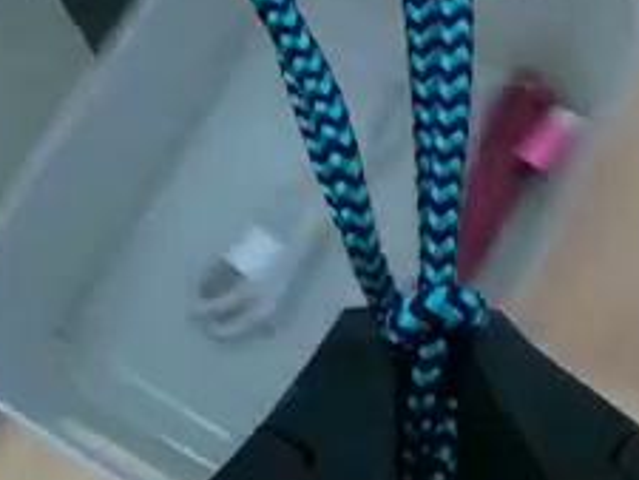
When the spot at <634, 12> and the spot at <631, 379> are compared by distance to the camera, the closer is the spot at <634, 12>.
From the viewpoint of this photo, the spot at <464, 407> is 89 mm away.
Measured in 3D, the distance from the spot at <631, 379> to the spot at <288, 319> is 118 mm.
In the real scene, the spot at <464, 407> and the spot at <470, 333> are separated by 11 mm, point to point.
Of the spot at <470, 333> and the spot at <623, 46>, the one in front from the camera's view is the spot at <470, 333>.
